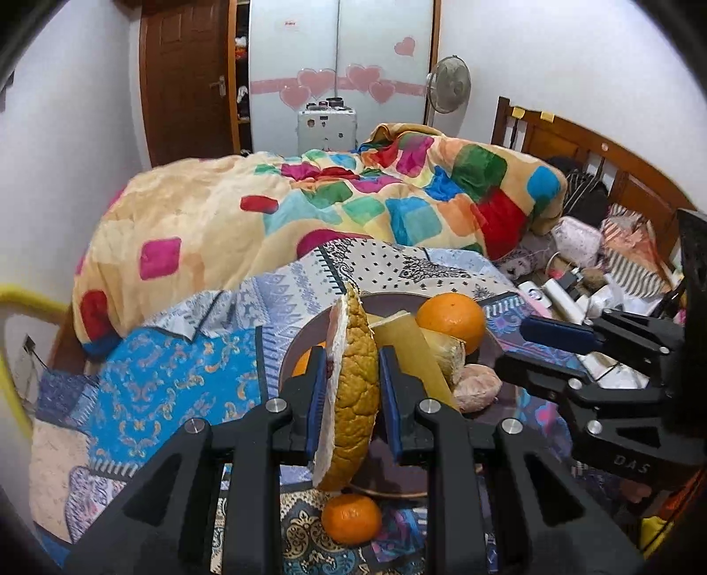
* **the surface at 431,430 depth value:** 7.0 cm
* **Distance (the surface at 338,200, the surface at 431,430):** 56.8 cm
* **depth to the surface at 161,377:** 20.2 cm
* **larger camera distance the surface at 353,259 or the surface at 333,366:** the surface at 353,259
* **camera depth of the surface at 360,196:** 58.3 cm
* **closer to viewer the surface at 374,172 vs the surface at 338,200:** the surface at 338,200
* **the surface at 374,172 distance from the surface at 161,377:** 87.3 cm
